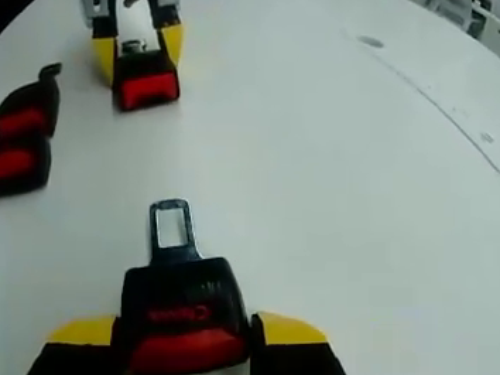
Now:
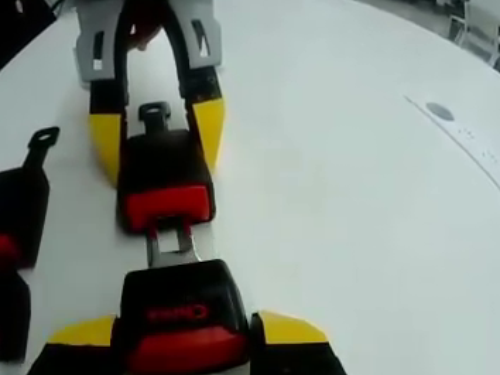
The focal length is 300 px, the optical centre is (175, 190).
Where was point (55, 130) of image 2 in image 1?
[58, 65]
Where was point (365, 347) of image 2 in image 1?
[283, 158]
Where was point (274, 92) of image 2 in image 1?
[226, 31]
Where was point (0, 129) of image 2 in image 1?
[10, 73]
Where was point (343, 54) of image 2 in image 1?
[292, 5]
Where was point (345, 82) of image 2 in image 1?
[287, 24]
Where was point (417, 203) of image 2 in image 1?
[332, 90]
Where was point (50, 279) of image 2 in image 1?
[65, 140]
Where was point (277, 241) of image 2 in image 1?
[218, 106]
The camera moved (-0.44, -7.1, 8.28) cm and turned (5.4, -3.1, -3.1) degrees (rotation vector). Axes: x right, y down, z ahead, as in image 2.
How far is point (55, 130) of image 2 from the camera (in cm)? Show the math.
Same point in image 1: (58, 65)
Lens distortion: too large to triangulate
Estimated depth ≈ 26.2 cm
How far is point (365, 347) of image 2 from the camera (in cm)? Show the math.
Same point in image 1: (283, 158)
Lens distortion: too large to triangulate
Estimated depth ≈ 10.3 cm
